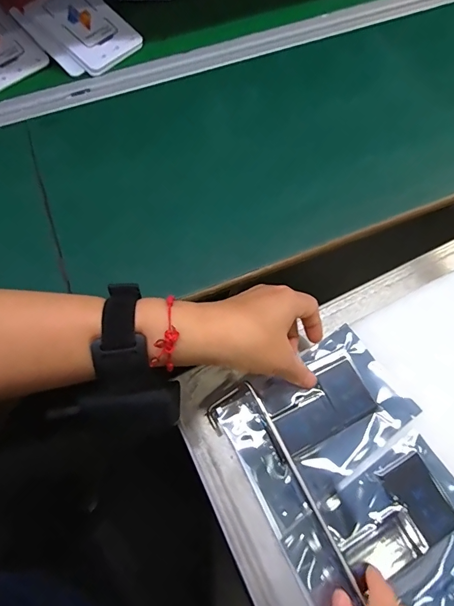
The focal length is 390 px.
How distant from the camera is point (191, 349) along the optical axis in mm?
269

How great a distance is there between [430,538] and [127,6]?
72.9 cm

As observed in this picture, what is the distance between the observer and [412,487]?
1.024 ft

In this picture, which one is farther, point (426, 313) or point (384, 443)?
point (426, 313)

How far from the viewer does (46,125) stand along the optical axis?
46.5 centimetres

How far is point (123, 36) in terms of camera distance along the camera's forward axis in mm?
493

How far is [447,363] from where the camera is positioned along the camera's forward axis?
358 millimetres

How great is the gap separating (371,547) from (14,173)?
1.680ft

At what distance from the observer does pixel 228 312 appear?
280 mm

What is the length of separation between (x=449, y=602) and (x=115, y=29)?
2.230 feet

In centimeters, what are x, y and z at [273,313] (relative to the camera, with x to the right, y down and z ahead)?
(3.6, 0.8, 29.6)

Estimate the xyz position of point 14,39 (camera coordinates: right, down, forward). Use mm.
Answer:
(-269, -334, 483)

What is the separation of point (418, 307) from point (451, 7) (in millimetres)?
475

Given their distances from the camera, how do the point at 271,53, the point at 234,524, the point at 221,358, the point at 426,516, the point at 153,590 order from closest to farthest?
1. the point at 221,358
2. the point at 426,516
3. the point at 234,524
4. the point at 153,590
5. the point at 271,53

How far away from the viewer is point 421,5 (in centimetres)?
52.8

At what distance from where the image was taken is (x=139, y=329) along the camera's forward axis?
26.3cm

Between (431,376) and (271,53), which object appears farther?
(271,53)

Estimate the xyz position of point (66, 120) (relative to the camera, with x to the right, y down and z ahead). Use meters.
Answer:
(-0.194, -0.222, 0.467)

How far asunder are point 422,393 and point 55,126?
49.6 cm

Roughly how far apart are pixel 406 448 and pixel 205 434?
6.77 inches

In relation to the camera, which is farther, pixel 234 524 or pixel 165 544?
pixel 165 544

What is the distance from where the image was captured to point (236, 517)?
1.111 feet

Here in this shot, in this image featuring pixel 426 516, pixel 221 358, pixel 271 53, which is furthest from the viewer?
pixel 271 53
